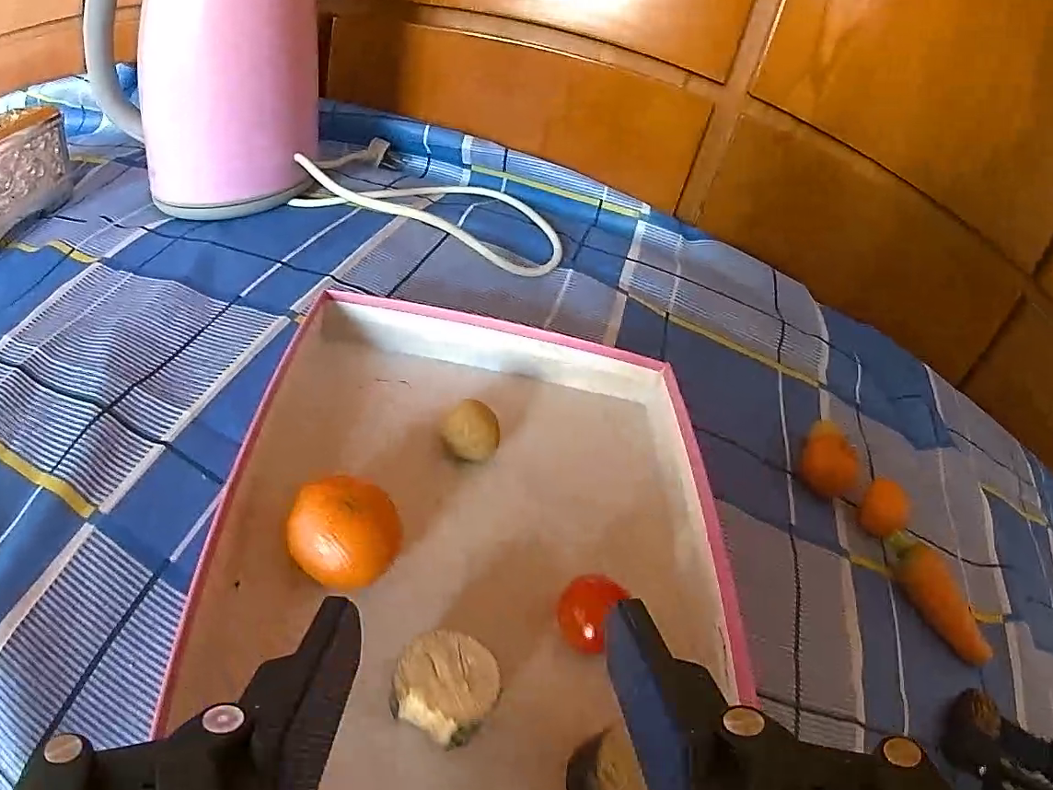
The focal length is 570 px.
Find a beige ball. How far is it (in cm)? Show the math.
Location: (469, 429)
Edges: (442, 417), (498, 446)
Span in pixels = sqrt((498 - 442)^2 + (446 - 417)^2) = 63 px
Real span ≈ 2.7 cm
Depth = focal length * real span / span in pixels = 570 * 2.7 / 63 = 24.4 cm
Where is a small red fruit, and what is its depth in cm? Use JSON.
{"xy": [587, 611], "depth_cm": 19.1}
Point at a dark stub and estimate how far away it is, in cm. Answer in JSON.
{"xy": [606, 777], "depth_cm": 14.7}
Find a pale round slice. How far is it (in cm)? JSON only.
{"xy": [446, 685], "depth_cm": 16.0}
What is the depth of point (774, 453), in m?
0.32
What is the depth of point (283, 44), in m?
0.30
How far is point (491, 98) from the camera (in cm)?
44.4
